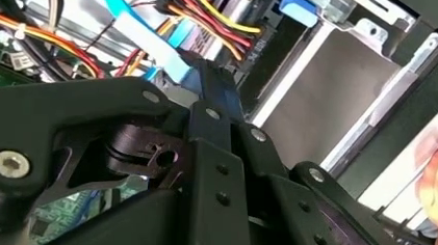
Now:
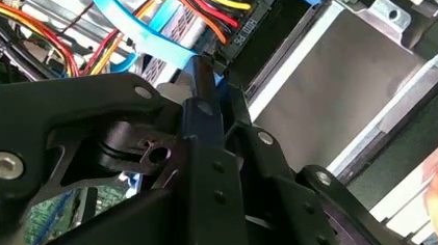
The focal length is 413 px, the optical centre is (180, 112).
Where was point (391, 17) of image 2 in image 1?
[372, 33]
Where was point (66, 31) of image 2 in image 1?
[89, 49]
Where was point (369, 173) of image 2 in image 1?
[362, 160]
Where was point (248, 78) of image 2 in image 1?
[258, 87]
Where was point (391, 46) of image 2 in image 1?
[375, 55]
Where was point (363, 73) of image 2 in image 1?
[353, 77]
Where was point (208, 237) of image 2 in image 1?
on the gripper
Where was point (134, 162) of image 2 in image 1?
moved
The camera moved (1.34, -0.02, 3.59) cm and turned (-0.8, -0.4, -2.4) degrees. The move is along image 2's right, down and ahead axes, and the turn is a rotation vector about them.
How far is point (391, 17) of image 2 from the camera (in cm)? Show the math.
Match in image 1: (372, 33)
Lens distortion: small
With the camera's turn undone = (372, 33) rotated by (0.8, 0.4, 2.4) degrees = (379, 35)
Parallax in y = 35 - 17 = 18 px
Pixels from centre = 35 - 112 = -77 px
Depth = (focal length * move down - pixels from centre * move ahead) / parallax = (413 * (-0.02) - (-77) * 3.59) / 18 = (-8.26 - (-276.43)) / 18 = 268.17 / 18 = 14.9 cm
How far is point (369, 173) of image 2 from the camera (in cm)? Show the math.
Match in image 1: (362, 160)
Lens distortion: small
With the camera's turn undone = (362, 160) rotated by (0.8, 0.4, 2.4) degrees = (363, 162)
Parallax in y = 162 - 173 = -11 px
Pixels from centre = 162 - 112 = 50 px
Depth = (focal length * move down - pixels from centre * move ahead) / parallax = (413 * (-0.02) - 50 * 3.59) / (-11) = (-8.26 - 179.5) / (-11) = -187.76 / (-11) = 17.1 cm
